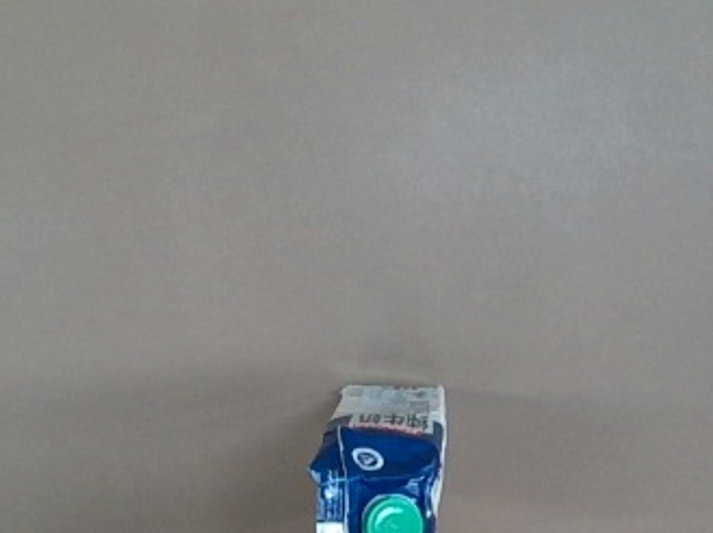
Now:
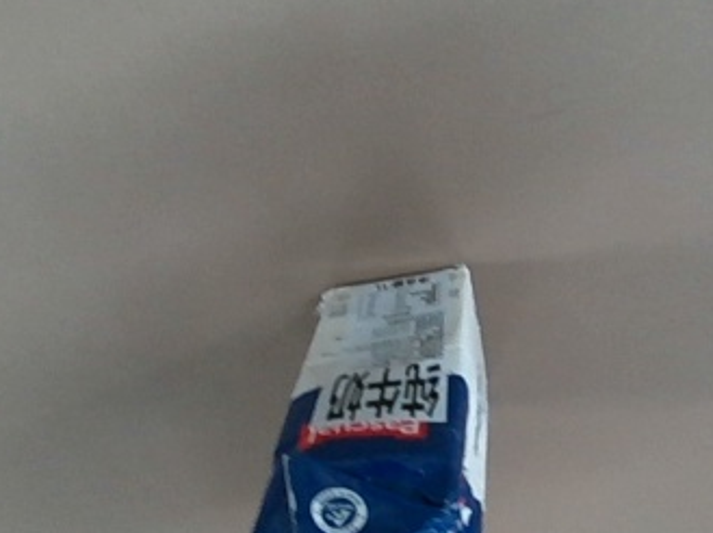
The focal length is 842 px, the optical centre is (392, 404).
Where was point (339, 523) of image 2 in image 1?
[367, 463]
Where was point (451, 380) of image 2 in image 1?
[435, 423]
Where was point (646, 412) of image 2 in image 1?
[546, 517]
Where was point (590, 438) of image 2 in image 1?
[505, 531]
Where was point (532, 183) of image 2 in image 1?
[493, 341]
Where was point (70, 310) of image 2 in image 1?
[163, 365]
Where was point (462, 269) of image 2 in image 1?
[440, 388]
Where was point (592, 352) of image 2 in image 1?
[515, 464]
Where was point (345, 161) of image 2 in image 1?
[379, 303]
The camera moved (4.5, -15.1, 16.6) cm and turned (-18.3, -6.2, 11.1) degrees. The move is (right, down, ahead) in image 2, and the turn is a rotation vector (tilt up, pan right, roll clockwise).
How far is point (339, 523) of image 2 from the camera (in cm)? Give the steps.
Same point in image 1: (367, 463)
Lens distortion: small
Corrected for the turn = (367, 463) rotated by (18.3, 6.2, -11.1) degrees = (444, 186)
Disparity in y = 186 - 523 = -337 px
Pixels from centre = 186 - 404 = -218 px
Depth = (focal length * move down - pixels from centre * move ahead) / disparity = (842 * (-15.1) - (-218) * 16.6) / (-337) = (-12714.2 - (-3618.8)) / (-337) = -9095.4 / (-337) = 27.0 cm
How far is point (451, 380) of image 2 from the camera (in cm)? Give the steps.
Same point in image 1: (435, 423)
Lens distortion: small
Corrected for the turn = (435, 423) rotated by (18.3, 6.2, -11.1) degrees = (507, 128)
Disparity in y = 128 - 380 = -252 px
Pixels from centre = 128 - 404 = -276 px
Depth = (focal length * move down - pixels from centre * move ahead) / disparity = (842 * (-15.1) - (-276) * 16.6) / (-252) = (-12714.2 - (-4581.6)) / (-252) = -8132.6 / (-252) = 32.3 cm
